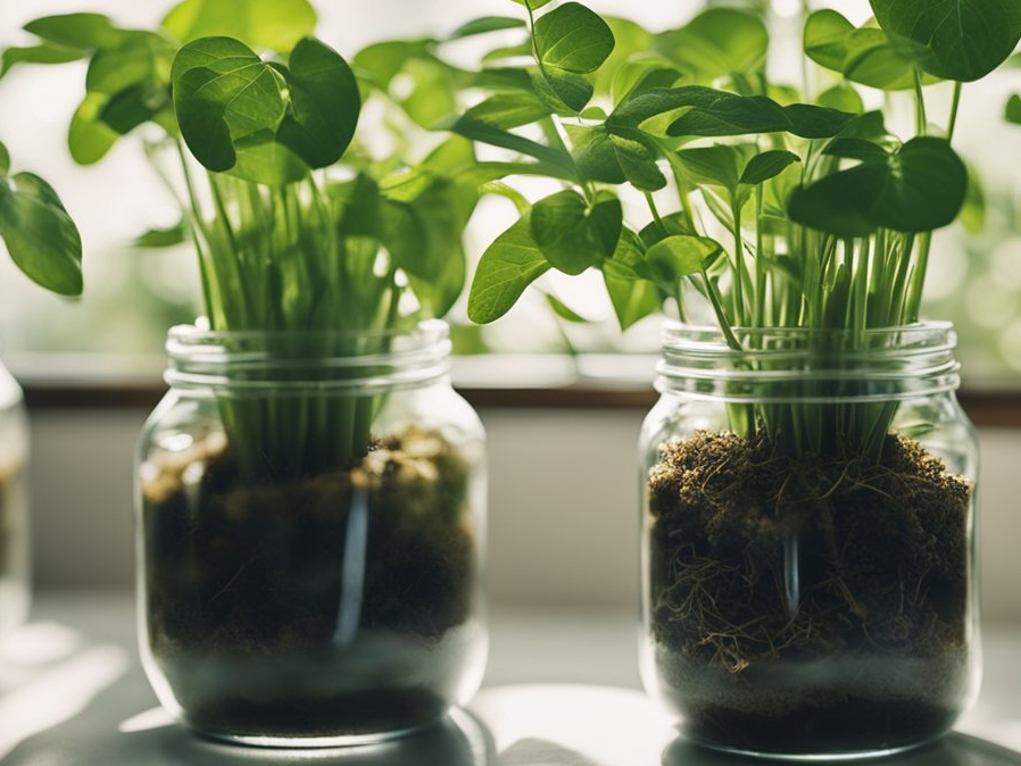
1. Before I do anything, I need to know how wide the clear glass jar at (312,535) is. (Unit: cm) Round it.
The clear glass jar at (312,535): about 10cm.
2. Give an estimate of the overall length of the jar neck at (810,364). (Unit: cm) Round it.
9cm end to end.
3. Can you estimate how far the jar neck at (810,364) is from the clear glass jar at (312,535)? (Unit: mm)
About 154mm, straight-line.
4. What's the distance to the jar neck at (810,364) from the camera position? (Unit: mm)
Maybe 534mm.
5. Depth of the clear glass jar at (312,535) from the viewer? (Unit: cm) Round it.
55cm.
